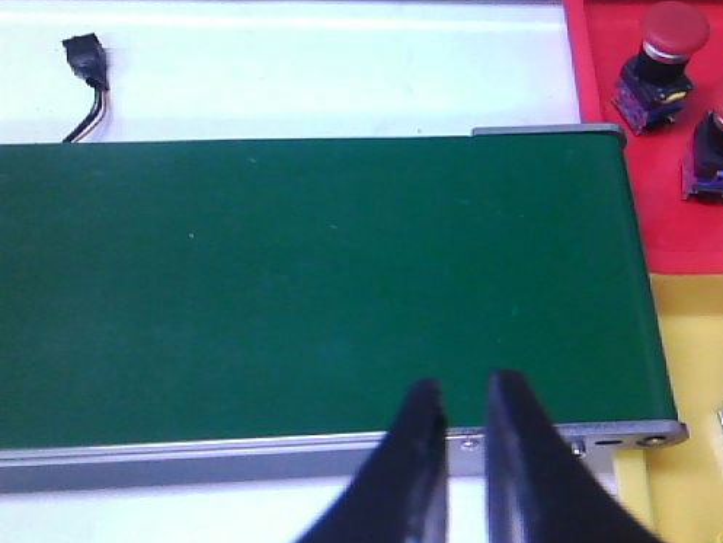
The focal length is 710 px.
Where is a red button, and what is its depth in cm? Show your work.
Pixel: (674, 26)
Opposite edges: (644, 13), (704, 43)
Apparent size = √((704 − 644)² + (43 − 13)²) = 67 px
True size ≈ 3.7 cm
Distance from the camera = focal length × true size ÷ apparent size = 710 × 3.7 ÷ 67 = 39.2 cm
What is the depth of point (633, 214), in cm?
34.5
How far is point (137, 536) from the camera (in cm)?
33.1
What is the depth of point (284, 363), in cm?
30.2
